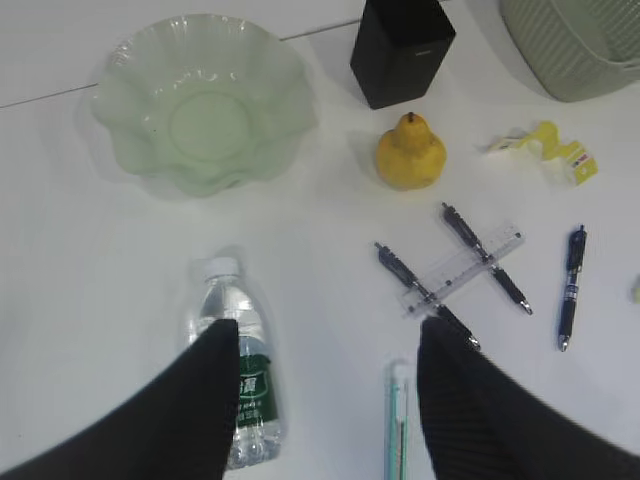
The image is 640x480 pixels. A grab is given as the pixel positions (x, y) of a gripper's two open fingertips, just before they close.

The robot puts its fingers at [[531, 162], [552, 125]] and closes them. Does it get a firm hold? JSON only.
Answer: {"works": true}

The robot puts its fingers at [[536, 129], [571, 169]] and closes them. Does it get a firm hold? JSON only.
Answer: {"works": false, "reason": "finger_hits_object"}

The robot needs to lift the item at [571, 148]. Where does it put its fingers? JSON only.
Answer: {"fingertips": [[541, 165], [561, 134]]}

